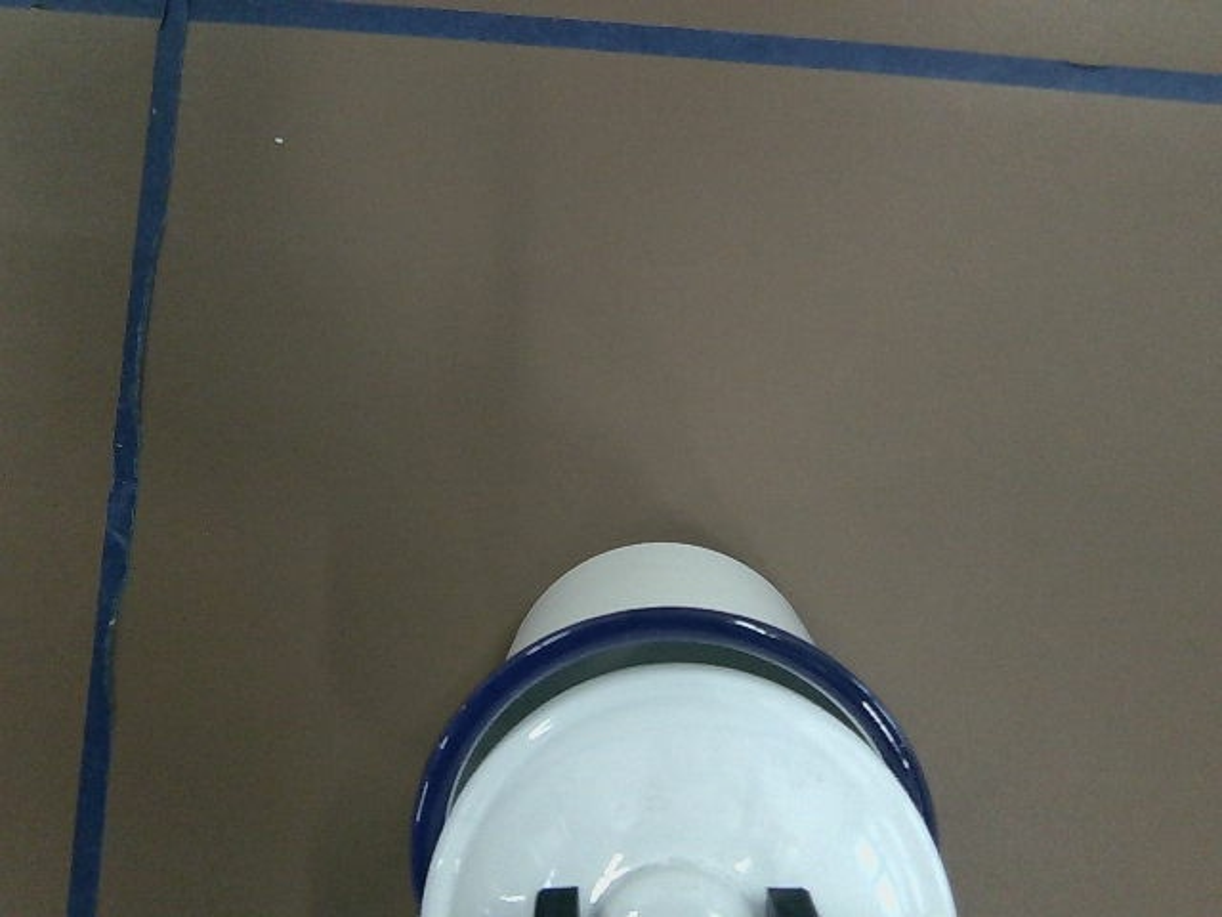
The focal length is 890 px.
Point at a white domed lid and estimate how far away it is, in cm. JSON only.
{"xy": [680, 791], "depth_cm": 15.3}
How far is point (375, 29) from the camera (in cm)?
29.7
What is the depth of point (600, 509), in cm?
29.4
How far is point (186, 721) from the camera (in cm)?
29.7
